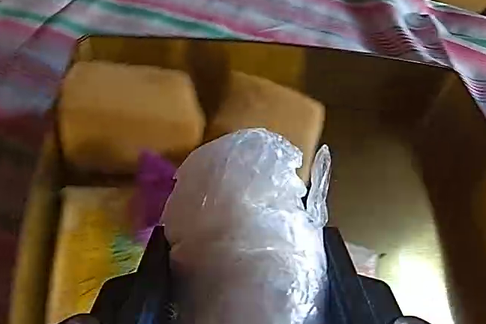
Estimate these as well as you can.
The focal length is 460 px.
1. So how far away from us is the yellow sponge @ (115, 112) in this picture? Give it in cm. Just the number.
23.7
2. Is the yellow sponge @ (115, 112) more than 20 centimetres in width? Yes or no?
no
